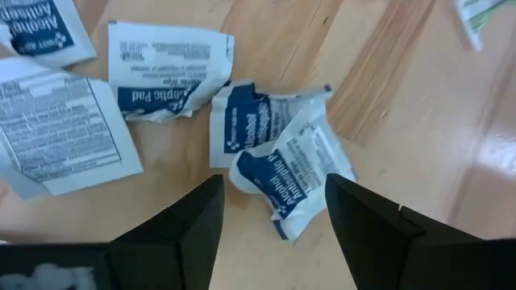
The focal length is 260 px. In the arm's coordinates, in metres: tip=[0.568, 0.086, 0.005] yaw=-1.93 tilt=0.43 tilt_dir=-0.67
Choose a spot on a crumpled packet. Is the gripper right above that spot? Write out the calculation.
Crumpled packet: at (294, 174)
Going straight down, the gripper lands at: (280, 189)
Gap right in the picture ≈ 0.006 m
Gap up in the picture ≈ 0.007 m
Picture right, in the arm's axes = (cos(yaw), sin(yaw)) = (cos(-1.93), sin(-1.93)) = (-0.352, -0.936)
Picture up, in the arm's axes = (-sin(yaw), cos(yaw)) = (0.936, -0.352)
Move = gap right × picture right + gap up × picture up = 0.006 × (-0.352, -0.936) + 0.007 × (0.936, -0.352) = (0.004, -0.008) m
Goal = tip + move = (0.568, 0.086) + (0.004, -0.008) = (0.572, 0.078) m
Distance to move = √(0.004² + (-0.008)²) = 0.009 m
Lined up (within 0.02 m)? 0.009 < 0.02, so yes
